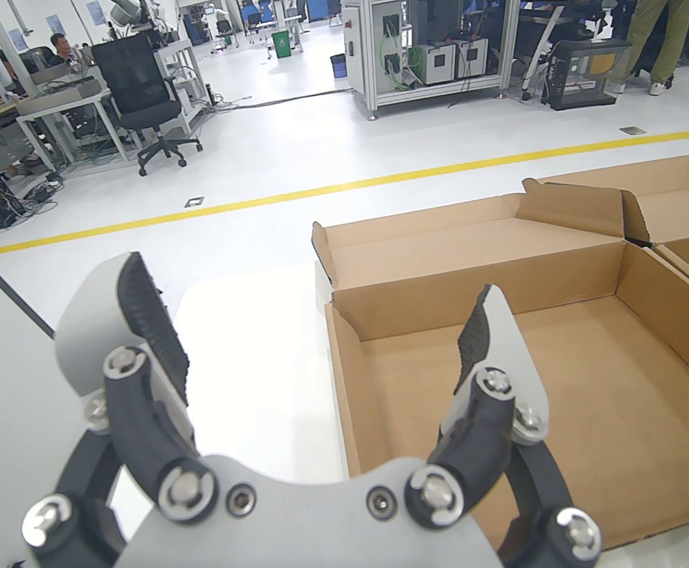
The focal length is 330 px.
Query: Please tell me the depth of pixel (x=502, y=50) as seen from the camera. [m]
Result: Roughly 2.88 m.
Query: Depth to pixel (x=82, y=178), please. [m]
Result: Roughly 2.96 m.
Query: In this picture, how far from the camera is pixel (x=61, y=28) in m?
Result: Roughly 3.41 m.
Query: How much distance separates the camera from pixel (x=62, y=265) in m?
Result: Roughly 1.92 m.
